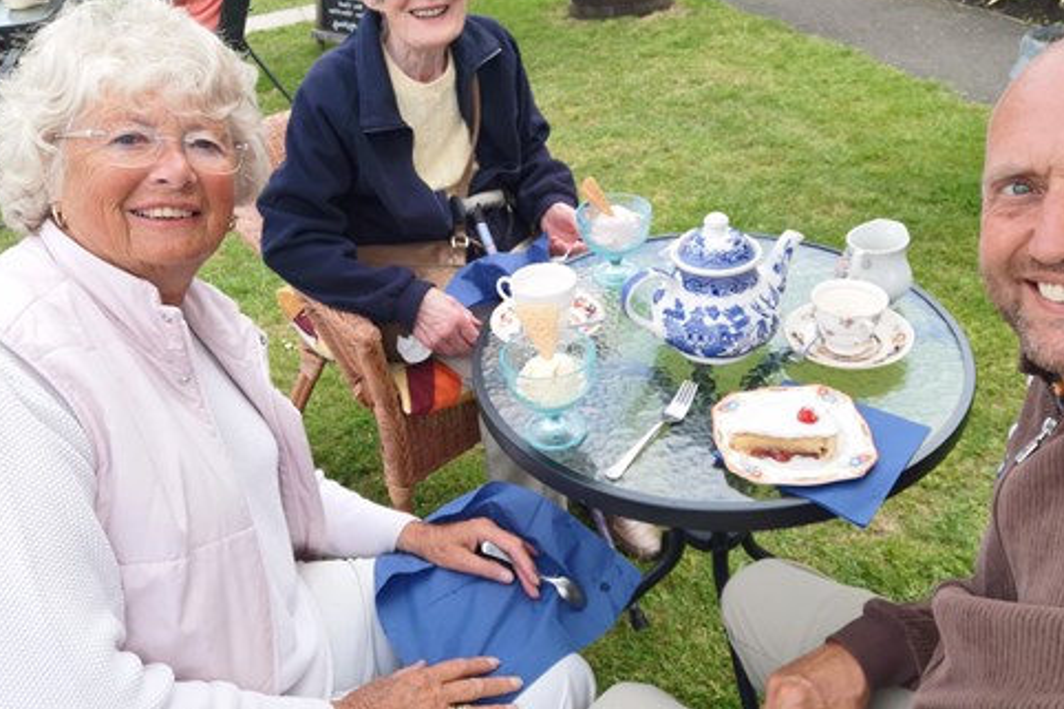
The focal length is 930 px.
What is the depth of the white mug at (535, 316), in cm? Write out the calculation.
Opposite edges: (547, 262), (547, 359)
Actual size ~ 18.5 cm
Size in the image = 359 - 262 = 97 px
Depth = focal length * actual size / size in the image = 930 * 18.5 / 97 = 177.4 cm
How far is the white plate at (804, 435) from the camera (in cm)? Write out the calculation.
Opposite edges: (712, 440), (871, 432)
Actual size ~ 27.6 cm
Size in the image = sqrt((871 - 712)**2 + (440 - 432)**2) = 159 px
Depth = focal length * actual size / size in the image = 930 * 27.6 / 159 = 161.4 cm
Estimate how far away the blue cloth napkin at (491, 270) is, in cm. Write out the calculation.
Opposite edges: (458, 301), (543, 236)
Actual size ~ 26.9 cm
Size in the image = sqrt((543 - 458)**2 + (301 - 236)**2) = 107 px
Depth = focal length * actual size / size in the image = 930 * 26.9 / 107 = 233.8 cm
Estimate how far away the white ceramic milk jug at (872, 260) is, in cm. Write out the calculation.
Opposite edges: (891, 219), (891, 303)
Actual size ~ 17.3 cm
Size in the image = 303 - 219 = 84 px
Depth = focal length * actual size / size in the image = 930 * 17.3 / 84 = 191.5 cm
